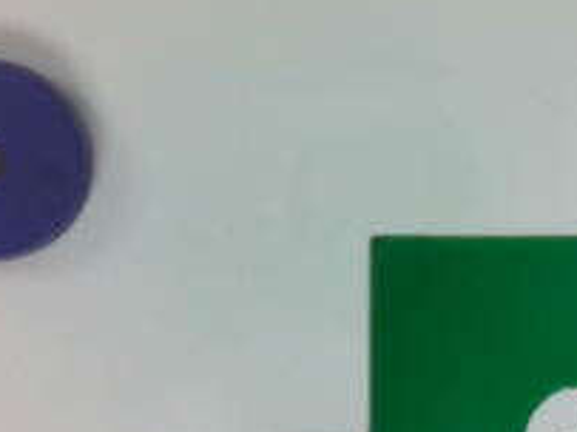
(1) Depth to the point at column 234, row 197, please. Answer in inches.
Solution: 14.0 in or so.
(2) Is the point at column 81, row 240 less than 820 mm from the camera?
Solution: yep
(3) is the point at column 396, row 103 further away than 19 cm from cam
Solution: yep
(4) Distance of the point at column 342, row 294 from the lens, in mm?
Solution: It's roughly 352 mm from the lens.
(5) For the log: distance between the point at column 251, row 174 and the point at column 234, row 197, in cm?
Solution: Straight line: 1.2 cm.
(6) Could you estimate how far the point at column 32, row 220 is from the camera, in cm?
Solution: The camera is 34.7 cm from the point at column 32, row 220.
